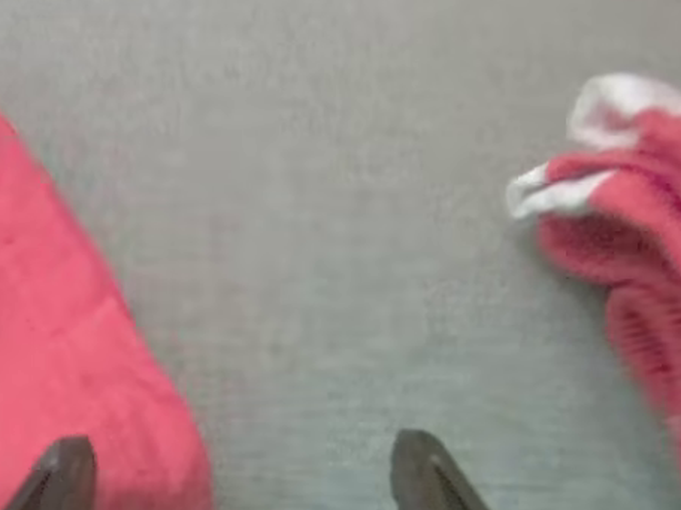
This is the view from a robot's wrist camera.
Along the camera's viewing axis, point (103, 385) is 12 cm out.
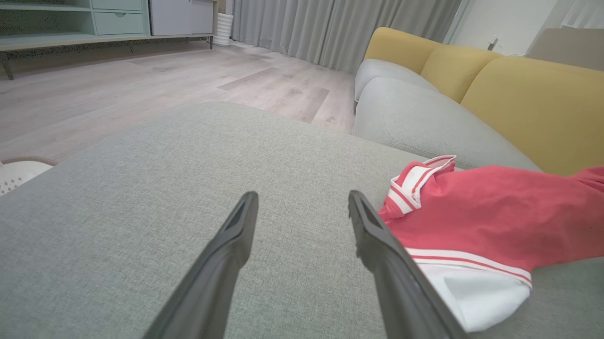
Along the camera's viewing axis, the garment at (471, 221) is 23 cm out.
